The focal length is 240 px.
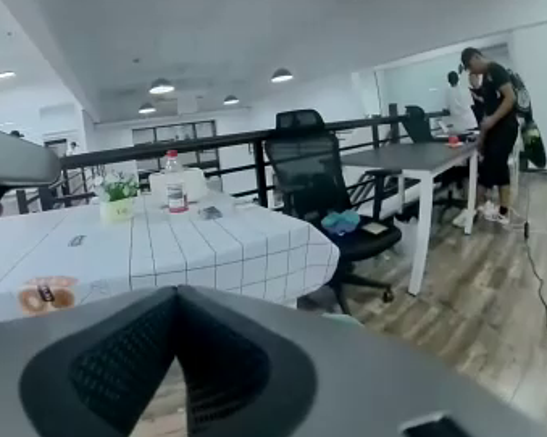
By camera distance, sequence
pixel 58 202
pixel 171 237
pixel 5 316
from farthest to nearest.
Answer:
pixel 58 202
pixel 171 237
pixel 5 316

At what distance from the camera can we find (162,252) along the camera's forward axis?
51.0 cm

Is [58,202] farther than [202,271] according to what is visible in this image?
Yes

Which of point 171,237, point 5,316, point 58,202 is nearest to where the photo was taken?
point 5,316

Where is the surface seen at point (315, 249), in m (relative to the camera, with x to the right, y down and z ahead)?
(0.108, 0.078, 0.668)

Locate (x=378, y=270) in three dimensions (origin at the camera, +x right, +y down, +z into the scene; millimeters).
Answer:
(707, 352, 1740)

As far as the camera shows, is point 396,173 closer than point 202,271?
No

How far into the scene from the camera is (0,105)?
2299mm

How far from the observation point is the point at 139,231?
631 millimetres

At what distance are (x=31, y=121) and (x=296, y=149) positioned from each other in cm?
504.2

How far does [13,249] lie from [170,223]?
1.592 feet

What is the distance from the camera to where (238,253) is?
0.541 metres

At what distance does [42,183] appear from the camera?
10.1cm

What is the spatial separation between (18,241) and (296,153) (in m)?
1.500

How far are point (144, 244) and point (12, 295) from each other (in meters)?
0.323

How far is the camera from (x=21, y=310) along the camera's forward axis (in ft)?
0.971

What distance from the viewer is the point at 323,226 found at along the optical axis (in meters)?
1.386

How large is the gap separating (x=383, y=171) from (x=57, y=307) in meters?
1.441

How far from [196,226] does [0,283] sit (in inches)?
19.80

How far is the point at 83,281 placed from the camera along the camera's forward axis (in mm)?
368

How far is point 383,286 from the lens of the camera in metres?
1.424

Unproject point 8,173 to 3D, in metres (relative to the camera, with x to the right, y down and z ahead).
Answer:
(-0.135, -0.016, 0.076)
